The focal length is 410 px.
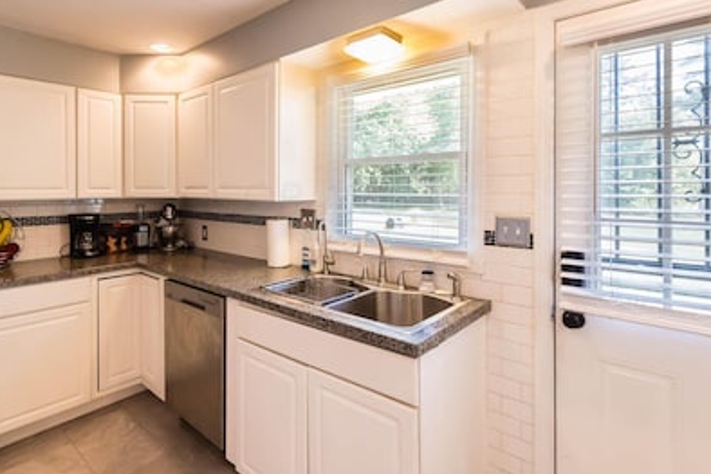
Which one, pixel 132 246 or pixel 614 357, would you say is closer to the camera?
pixel 614 357

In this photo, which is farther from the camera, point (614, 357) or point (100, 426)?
point (100, 426)

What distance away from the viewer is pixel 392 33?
1813 mm

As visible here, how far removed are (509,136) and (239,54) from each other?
1597 mm

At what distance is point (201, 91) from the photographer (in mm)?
2576

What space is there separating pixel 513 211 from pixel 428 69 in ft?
2.56

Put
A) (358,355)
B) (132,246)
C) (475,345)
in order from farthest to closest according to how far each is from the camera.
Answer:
(132,246) > (475,345) > (358,355)

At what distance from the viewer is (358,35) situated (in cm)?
186

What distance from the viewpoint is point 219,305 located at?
202 centimetres

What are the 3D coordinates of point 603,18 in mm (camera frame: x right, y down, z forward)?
(866, -793, 1563)

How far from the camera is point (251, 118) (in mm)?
2305

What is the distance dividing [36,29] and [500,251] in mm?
2918

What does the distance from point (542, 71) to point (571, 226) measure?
2.01ft

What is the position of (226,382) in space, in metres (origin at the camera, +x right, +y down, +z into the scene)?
(-0.65, 0.71, 2.03)

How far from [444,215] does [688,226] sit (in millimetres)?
841

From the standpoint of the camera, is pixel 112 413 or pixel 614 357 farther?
pixel 112 413

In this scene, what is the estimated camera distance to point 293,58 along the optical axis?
84.4 inches

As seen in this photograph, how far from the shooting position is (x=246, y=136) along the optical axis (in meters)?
2.35

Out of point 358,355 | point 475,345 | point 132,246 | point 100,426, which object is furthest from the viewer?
point 132,246

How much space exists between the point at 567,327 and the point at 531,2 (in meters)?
1.27

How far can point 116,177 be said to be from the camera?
108 inches

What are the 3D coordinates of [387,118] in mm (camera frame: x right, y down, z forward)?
(146, -646, 2200)

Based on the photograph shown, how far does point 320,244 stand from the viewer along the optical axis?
2.45 m
